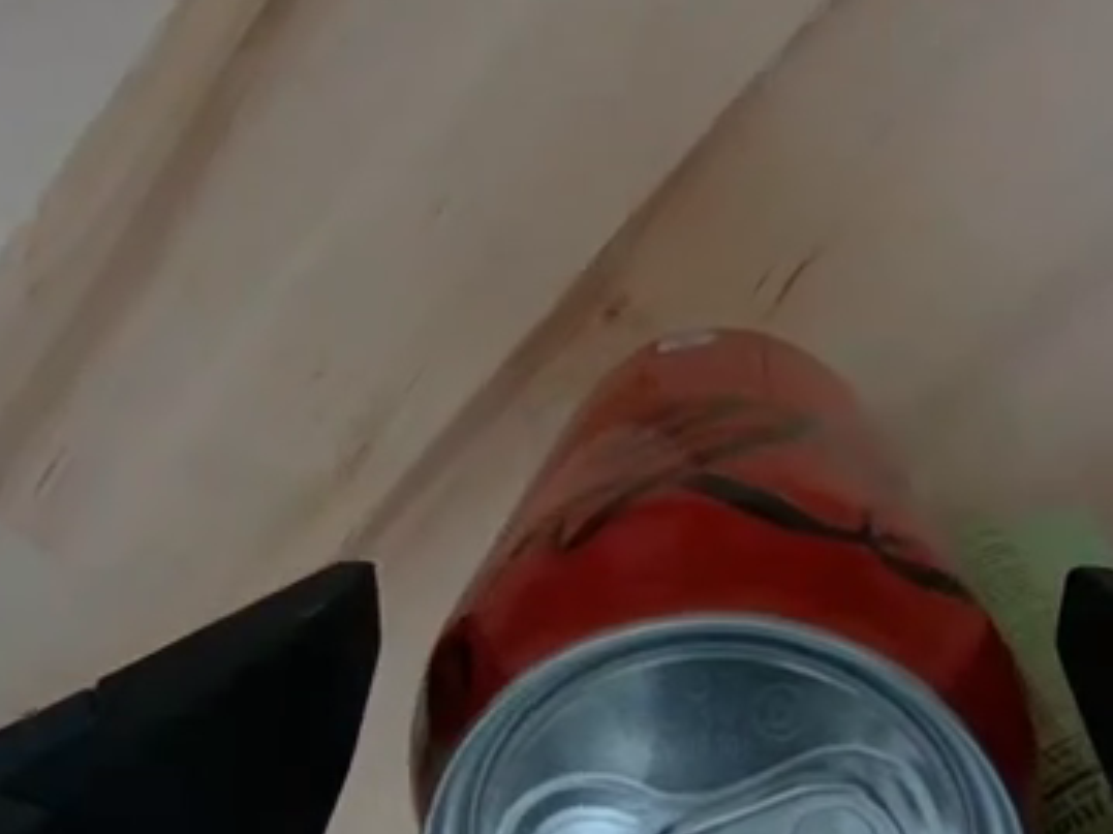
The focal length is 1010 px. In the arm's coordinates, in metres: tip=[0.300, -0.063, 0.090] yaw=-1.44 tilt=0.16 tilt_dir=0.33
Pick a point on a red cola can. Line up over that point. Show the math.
Red cola can: at (723, 773)
Going straight down, the gripper lands at: (731, 616)
Gap right in the picture ≈ -0.002 m
Gap up in the picture ≈ -0.006 m
Picture right, in the arm's axes = (cos(yaw), sin(yaw)) = (cos(-1.44), sin(-1.44)) = (0.130, -0.991)
Picture up, in the arm's axes = (-sin(yaw), cos(yaw)) = (0.991, 0.130)
Move = gap right × picture right + gap up × picture up = -0.002 × (0.130, -0.991) + (-0.006) × (0.991, 0.130) = (-0.006, 0.001) m
Target = tip + move = (0.300, -0.063) + (-0.006, 0.001) = (0.294, -0.062) m
Length of the move = √((-0.006)² + 0.001²) = 0.006 m
Lined up before the move (within 0.02 m)? 0.006 < 0.02, so yes
